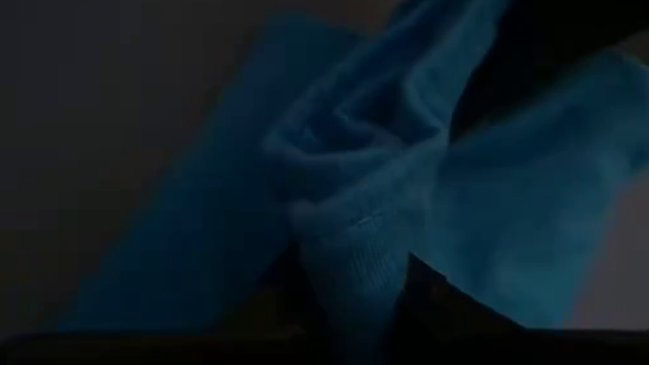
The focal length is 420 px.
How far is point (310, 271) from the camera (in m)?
0.08
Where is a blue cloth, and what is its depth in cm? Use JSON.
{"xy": [359, 186], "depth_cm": 7.7}
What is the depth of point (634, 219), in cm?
20.4
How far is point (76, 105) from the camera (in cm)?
12.9
